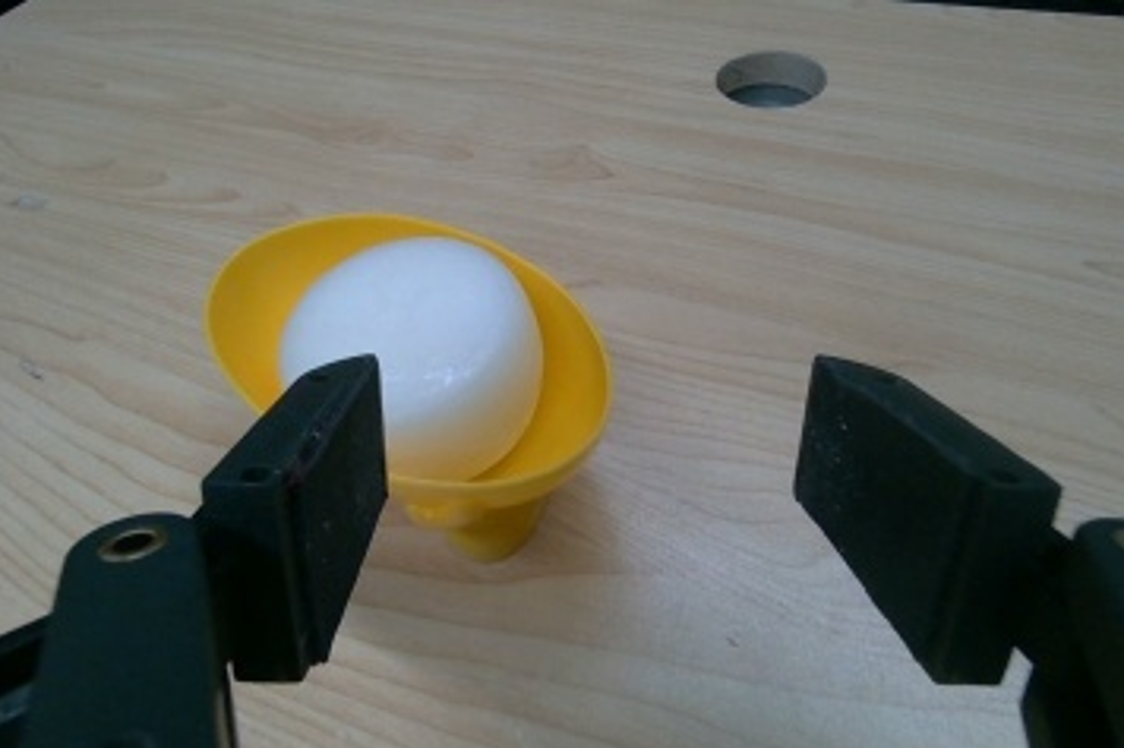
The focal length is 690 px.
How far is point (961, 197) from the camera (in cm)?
26.0
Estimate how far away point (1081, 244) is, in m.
0.238
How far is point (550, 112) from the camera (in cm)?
33.1
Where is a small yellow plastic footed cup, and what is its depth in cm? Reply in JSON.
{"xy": [484, 509], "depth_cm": 15.9}
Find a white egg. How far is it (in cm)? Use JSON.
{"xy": [421, 304], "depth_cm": 17.1}
